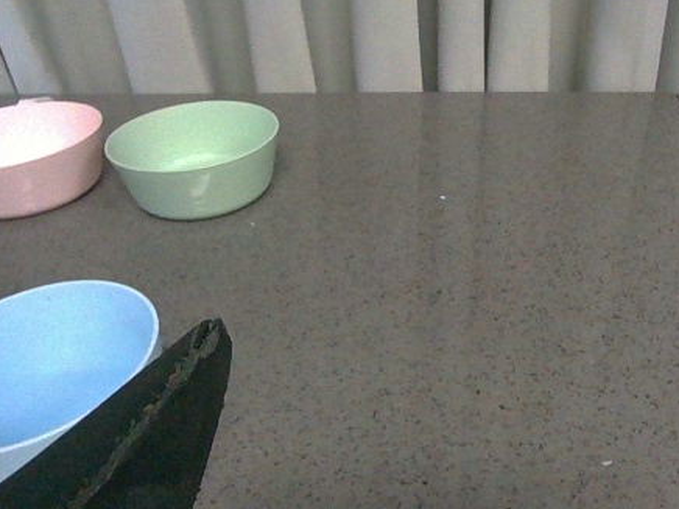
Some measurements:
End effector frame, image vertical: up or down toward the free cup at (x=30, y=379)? Down, as the camera sees it.
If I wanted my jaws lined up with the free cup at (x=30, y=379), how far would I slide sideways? Looks like 16 cm left.
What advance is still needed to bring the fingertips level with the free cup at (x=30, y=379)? About 9 cm.
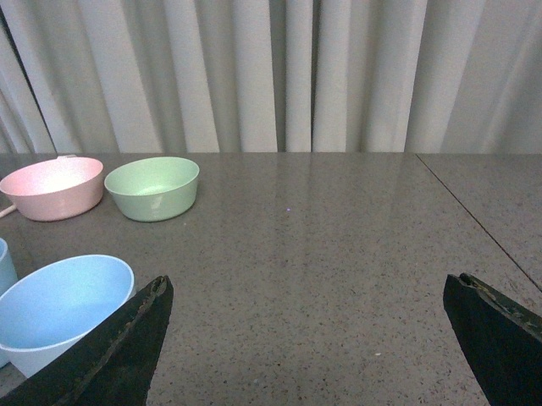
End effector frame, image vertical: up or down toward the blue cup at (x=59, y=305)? Down, as the camera sees it.
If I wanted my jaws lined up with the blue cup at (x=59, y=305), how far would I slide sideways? Looks like 16 cm left.
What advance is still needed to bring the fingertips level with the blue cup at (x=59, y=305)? About 9 cm.
